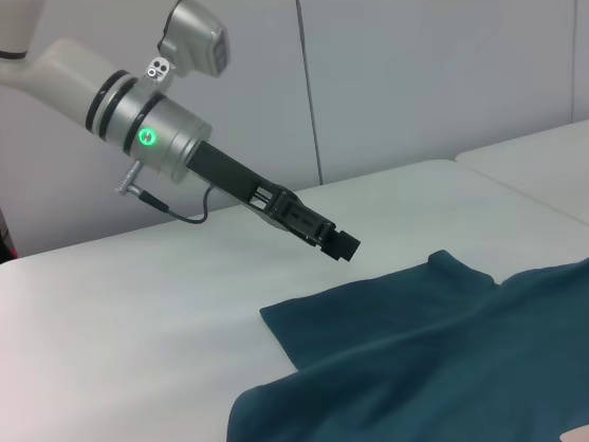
- The spot at 255,379 — depth? Use cm. Reply in plain English.
- The distance between the lens and the spot at 255,379 is 48.2 cm.
- The narrow vertical joint at pixel 308,84 — depth? Use cm. Reply in plain English.
- The distance between the lens and the narrow vertical joint at pixel 308,84 is 82.9 cm.
- The pale grey panelled wall at pixel 434,54 — depth? Use cm. Reply in plain English.
- The distance between the lens and the pale grey panelled wall at pixel 434,54 is 84.8 cm.
- The spot at 388,200 — depth? Use cm. Reply in plain English.
- The distance between the lens and the spot at 388,200 is 77.1 cm.
